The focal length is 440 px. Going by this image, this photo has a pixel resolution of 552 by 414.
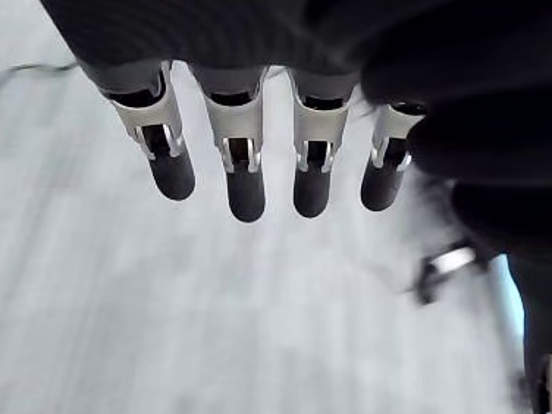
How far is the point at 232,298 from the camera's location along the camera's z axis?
0.847m

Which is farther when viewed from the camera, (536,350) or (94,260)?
(94,260)

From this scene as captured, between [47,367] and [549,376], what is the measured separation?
0.648 metres

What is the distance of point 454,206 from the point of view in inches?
3.19

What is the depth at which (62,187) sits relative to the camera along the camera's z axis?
0.737 metres

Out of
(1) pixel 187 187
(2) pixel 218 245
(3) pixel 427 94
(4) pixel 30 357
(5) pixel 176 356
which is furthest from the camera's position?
(2) pixel 218 245

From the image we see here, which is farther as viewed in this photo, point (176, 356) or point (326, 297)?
point (326, 297)

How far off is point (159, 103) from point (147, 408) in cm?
62.9

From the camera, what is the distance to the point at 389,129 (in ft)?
0.455

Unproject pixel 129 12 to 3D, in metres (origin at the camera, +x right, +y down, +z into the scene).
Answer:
(-0.023, -0.030, 0.080)

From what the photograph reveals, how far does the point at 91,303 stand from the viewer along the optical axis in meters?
0.674

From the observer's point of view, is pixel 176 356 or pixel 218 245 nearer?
pixel 176 356

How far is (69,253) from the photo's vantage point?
2.269ft

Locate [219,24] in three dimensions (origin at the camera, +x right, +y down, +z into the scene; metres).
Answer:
(-0.009, -0.029, 0.079)

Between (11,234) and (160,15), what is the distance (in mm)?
669

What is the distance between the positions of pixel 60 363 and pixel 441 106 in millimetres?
659

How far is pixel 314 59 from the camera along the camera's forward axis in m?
0.083

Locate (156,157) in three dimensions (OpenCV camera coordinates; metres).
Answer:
(-0.039, -0.015, 0.159)

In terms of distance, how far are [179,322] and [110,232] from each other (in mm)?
180

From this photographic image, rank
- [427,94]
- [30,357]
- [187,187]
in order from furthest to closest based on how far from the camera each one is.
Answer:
[30,357], [187,187], [427,94]

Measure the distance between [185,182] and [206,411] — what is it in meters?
0.632

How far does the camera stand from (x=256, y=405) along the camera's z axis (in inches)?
30.49

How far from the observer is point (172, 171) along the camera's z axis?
0.550ft
